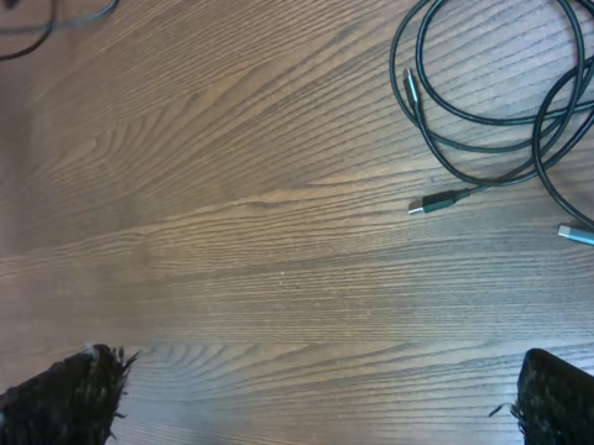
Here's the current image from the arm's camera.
> Point (563, 309) — depth, in millimeters?
290 millimetres
> Point (378, 119) — depth, in millimeters?
335 millimetres
> Where along the depth axis is point (371, 352), counting from the camera, in millimeters?
384 millimetres
